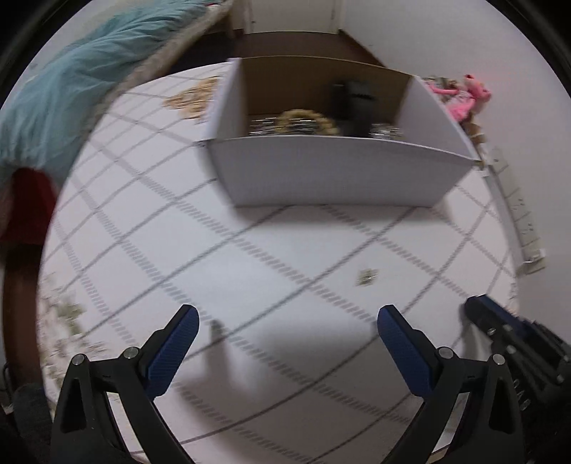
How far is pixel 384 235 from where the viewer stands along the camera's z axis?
15.8 centimetres

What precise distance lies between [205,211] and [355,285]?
0.410 ft

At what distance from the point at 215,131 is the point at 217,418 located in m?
0.181

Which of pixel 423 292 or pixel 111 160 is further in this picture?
pixel 111 160

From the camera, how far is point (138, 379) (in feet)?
0.162

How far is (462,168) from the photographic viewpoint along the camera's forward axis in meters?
0.111

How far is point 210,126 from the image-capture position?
0.333 ft

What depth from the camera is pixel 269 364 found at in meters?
0.125

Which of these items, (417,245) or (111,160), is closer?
(417,245)

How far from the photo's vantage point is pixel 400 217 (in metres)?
0.164

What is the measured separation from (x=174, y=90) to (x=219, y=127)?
9.28 inches

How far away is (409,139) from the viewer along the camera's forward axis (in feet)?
0.601

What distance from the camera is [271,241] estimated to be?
6.07 inches

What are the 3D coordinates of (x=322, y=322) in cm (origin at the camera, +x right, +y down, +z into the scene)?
(2.3, 5.2, 13.5)

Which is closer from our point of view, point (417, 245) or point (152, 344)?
point (152, 344)

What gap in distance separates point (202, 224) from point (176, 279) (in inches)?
1.82

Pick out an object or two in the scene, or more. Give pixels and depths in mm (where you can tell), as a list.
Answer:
- open white cardboard box (332, 171): 127 mm
- beaded bracelet (311, 120)
- teal blanket (64, 93)

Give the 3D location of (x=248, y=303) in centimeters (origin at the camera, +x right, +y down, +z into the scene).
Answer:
(-2.5, 4.0, 13.9)
